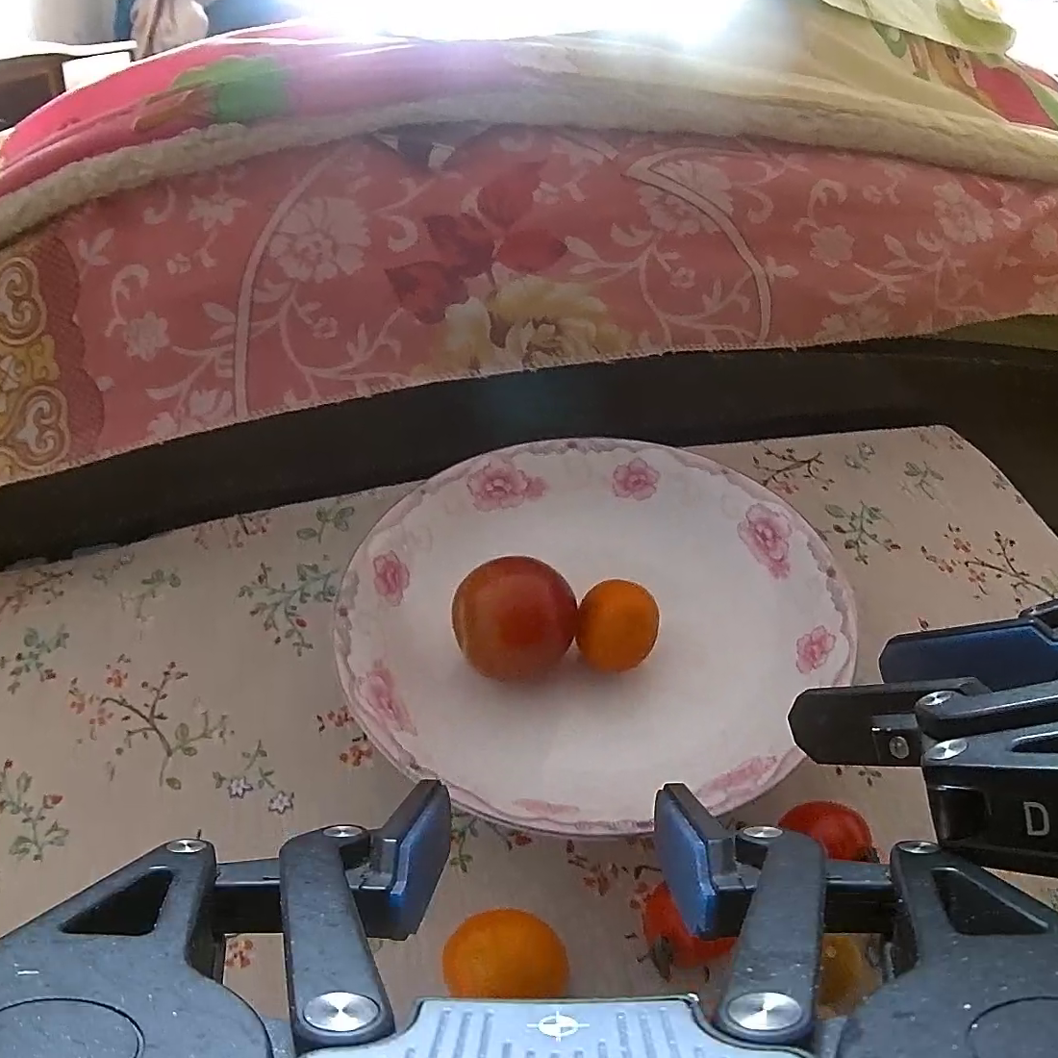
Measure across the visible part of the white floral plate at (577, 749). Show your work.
Actual span ≈ 17.4 cm
Edges: (336, 655), (853, 618)
Span in the image = sqrt((853 - 336)^2 + (655 - 618)^2) = 518 px
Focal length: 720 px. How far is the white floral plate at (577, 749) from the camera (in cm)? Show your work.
Depth = focal length * actual span / span in the image = 720 * 17.4 / 518 = 24.2 cm
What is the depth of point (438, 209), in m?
0.266
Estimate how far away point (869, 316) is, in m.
0.317
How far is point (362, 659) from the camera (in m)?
0.233
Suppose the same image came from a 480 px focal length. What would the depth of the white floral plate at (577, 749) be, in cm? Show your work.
Depth = focal length * actual span / span in the image = 480 * 17.4 / 518 = 16.1 cm
